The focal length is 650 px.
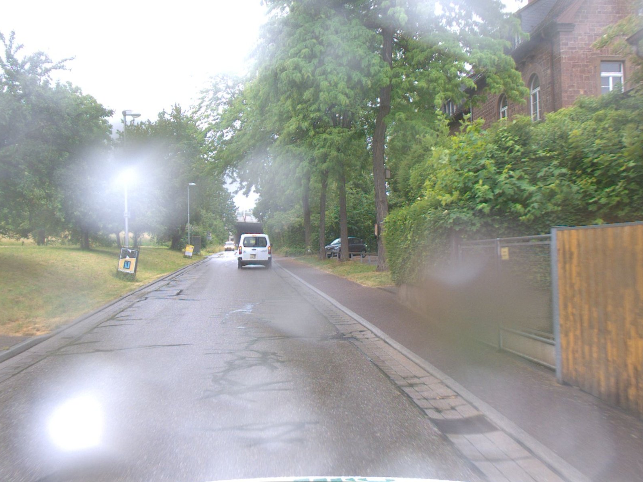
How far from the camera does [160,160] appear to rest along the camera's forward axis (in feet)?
199

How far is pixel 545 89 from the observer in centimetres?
2964

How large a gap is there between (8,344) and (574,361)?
25.6 ft

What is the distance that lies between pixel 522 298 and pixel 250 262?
24.1 m

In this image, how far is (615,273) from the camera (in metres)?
5.77

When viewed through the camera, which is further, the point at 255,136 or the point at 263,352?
the point at 255,136

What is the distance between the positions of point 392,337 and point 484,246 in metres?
1.99

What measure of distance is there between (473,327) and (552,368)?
8.00ft

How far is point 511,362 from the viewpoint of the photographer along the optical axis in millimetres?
8035

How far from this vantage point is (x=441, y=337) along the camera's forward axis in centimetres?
985

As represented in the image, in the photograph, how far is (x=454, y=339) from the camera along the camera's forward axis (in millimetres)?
9716

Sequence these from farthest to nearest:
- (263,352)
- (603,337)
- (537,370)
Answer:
(263,352) → (537,370) → (603,337)

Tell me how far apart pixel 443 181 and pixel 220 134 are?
123ft

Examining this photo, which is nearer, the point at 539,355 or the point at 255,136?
the point at 539,355

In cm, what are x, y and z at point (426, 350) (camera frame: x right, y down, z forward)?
(144, 144, 896)

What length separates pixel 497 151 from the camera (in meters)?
11.0

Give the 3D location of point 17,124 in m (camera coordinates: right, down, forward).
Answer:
(-7.69, -2.81, 16.28)

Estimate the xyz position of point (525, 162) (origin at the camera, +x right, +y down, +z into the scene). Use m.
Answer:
(3.42, -1.25, 10.92)

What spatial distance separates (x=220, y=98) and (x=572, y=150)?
39.9 meters

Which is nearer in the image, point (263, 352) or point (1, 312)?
point (263, 352)

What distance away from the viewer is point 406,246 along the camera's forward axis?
1332 centimetres

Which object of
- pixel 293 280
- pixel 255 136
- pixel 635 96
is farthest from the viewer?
pixel 255 136

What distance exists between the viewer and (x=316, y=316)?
42.9ft
